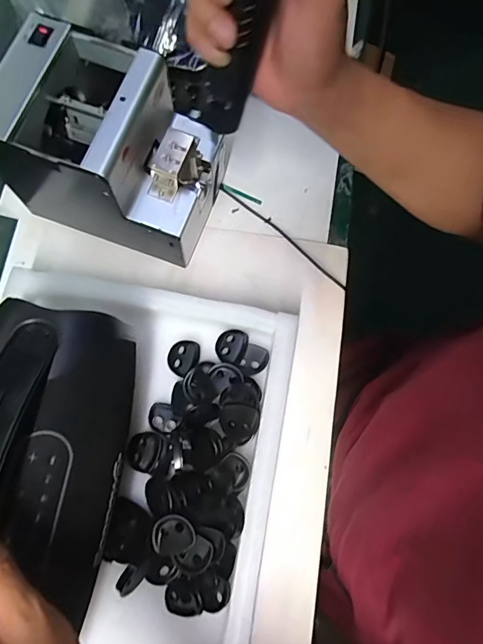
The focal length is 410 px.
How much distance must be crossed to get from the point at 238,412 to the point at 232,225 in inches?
8.23

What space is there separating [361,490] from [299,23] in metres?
0.330

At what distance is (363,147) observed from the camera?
0.321 m

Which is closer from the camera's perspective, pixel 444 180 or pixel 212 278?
pixel 444 180

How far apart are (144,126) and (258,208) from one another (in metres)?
0.156

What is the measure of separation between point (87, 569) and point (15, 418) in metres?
0.129

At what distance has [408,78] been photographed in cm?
169.6

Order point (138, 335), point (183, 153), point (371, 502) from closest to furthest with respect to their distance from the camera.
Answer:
point (371, 502) → point (183, 153) → point (138, 335)

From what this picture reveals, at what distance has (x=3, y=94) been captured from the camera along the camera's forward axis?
1.064 feet

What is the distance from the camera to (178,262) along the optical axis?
44.0 centimetres

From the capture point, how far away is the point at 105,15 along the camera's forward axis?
0.364 m

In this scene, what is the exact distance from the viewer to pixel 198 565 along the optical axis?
34.1 cm

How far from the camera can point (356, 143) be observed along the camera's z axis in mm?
318

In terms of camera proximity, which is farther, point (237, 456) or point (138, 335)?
point (138, 335)

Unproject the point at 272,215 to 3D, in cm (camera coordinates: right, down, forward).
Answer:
(3.5, -12.1, 46.9)

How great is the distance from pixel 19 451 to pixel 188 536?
6.22 inches

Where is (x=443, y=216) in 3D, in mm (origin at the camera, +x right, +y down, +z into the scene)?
(182, -95, 378)

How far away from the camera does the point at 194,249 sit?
447 mm

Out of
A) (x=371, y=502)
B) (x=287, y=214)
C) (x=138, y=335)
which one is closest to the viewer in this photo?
(x=371, y=502)

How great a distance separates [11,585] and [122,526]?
6.01 inches

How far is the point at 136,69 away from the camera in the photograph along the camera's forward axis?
333 mm

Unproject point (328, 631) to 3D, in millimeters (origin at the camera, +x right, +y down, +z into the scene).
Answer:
(124, 441, 593)

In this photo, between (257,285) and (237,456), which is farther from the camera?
(257,285)
